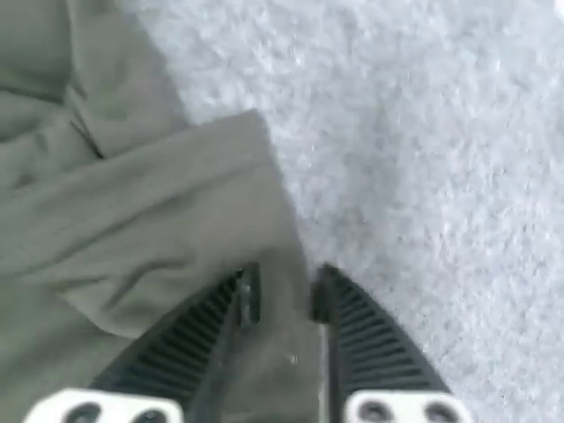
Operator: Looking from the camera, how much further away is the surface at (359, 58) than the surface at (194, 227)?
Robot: 2.2 centimeters
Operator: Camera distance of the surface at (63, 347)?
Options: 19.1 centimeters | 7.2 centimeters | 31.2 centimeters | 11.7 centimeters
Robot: 11.7 centimeters
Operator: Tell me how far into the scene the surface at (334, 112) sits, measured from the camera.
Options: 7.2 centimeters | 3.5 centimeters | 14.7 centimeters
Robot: 14.7 centimeters
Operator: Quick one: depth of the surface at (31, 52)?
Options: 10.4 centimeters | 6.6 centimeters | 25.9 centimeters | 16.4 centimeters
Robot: 10.4 centimeters
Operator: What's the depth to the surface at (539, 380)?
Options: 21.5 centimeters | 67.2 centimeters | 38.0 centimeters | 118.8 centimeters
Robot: 21.5 centimeters
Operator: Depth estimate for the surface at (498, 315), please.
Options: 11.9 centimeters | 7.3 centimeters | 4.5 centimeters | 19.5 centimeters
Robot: 19.5 centimeters
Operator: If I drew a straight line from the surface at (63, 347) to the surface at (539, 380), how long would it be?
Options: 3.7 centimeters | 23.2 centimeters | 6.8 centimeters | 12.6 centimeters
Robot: 23.2 centimeters
